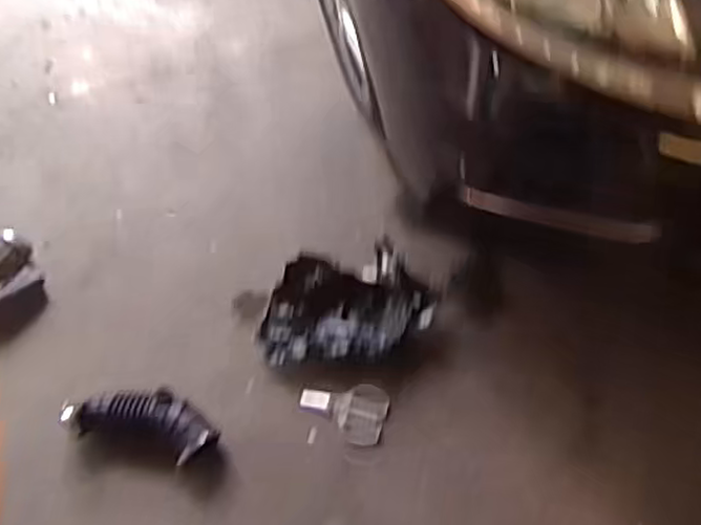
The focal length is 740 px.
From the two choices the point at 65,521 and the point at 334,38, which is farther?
the point at 334,38

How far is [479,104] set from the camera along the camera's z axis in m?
1.271

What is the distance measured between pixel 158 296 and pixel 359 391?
487 millimetres

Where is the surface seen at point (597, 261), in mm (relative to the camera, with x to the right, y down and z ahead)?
(536, -2, 1570)

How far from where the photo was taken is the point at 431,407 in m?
1.607

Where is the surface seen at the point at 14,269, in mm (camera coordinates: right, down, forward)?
(-785, 17, 1779)

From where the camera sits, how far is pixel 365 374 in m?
1.618

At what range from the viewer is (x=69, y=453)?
1612mm

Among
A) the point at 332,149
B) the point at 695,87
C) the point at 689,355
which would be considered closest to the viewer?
the point at 695,87

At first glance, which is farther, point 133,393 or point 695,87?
point 133,393

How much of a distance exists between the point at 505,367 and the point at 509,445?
0.552ft

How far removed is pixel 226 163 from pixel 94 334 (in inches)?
21.61

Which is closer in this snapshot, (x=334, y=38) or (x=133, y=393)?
(x=133, y=393)

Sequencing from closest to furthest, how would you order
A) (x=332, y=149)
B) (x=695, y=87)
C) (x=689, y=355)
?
(x=695, y=87), (x=689, y=355), (x=332, y=149)

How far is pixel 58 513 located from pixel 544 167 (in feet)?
4.176

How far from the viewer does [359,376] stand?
5.308 ft

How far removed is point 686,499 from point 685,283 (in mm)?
446

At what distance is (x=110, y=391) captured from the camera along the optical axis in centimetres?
159.8

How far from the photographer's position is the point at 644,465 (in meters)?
1.516

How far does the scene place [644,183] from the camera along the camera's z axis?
155.7cm

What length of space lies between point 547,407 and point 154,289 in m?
0.893

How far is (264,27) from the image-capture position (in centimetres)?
204.2

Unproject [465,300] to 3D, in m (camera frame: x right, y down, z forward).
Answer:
(0.254, 0.083, 1.618)
